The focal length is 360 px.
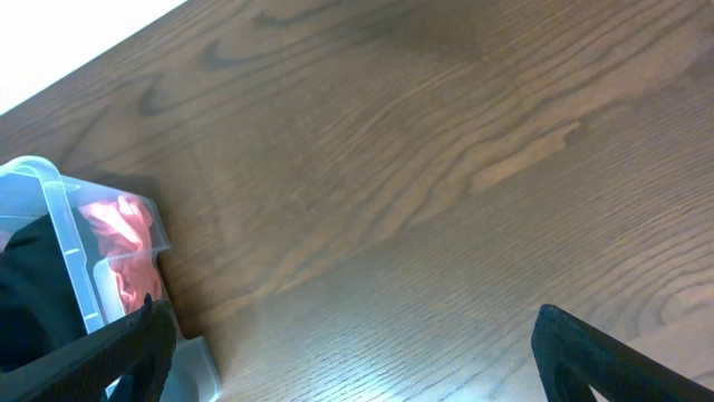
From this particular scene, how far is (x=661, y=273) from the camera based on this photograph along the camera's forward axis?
1.061 feet

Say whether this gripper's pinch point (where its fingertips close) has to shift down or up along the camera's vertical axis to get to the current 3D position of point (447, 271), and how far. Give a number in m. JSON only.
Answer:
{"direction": "down", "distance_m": 0.036}

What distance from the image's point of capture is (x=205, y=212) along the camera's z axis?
39.7 cm

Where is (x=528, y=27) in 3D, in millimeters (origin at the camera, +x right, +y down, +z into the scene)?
(174, -171, 357)

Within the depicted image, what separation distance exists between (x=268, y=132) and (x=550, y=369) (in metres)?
0.354

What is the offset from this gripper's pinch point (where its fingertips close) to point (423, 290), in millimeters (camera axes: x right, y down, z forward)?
(68, 55, 259)

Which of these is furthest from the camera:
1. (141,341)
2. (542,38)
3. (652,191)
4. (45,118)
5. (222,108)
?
(45,118)

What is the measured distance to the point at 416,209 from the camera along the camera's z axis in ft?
1.184

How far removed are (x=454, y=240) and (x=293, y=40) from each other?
0.894 feet

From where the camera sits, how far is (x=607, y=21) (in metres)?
0.346

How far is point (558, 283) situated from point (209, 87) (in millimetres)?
415

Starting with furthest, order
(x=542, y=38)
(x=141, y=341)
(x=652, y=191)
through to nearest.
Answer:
1. (x=542, y=38)
2. (x=652, y=191)
3. (x=141, y=341)

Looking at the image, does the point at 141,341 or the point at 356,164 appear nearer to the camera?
the point at 141,341

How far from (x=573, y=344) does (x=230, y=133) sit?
1.259 ft

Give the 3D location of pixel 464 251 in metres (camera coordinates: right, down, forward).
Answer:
(0.107, 0.051, 0.351)

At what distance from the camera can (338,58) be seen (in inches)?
15.17

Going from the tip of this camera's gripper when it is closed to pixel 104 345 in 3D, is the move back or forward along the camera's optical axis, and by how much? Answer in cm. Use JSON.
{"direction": "back", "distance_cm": 2.6}

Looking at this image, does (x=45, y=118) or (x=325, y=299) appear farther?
(x=45, y=118)

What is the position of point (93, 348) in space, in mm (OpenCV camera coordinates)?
(-48, 28, 66)

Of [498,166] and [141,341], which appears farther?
[498,166]

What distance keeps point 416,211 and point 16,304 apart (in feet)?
1.308

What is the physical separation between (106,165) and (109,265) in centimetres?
16.9

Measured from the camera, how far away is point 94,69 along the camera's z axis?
1.422 feet

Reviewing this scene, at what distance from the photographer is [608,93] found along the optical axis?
0.341 metres

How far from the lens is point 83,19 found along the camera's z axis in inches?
15.20

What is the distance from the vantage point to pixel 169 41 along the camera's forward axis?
420 mm

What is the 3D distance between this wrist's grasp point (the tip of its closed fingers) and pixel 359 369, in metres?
0.295
